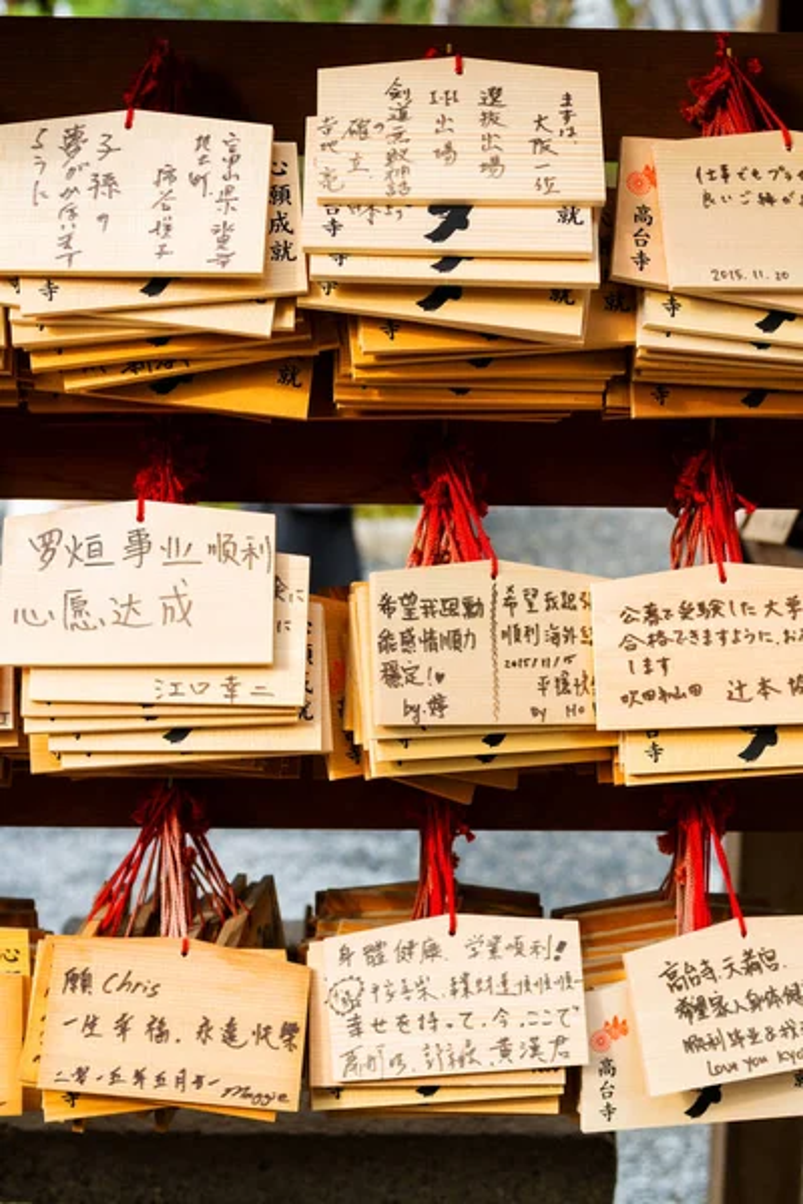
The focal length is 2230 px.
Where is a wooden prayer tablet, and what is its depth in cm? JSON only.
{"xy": [458, 133], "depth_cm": 109.7}
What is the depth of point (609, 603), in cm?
114.1
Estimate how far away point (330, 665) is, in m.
1.183
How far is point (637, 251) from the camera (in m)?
1.117
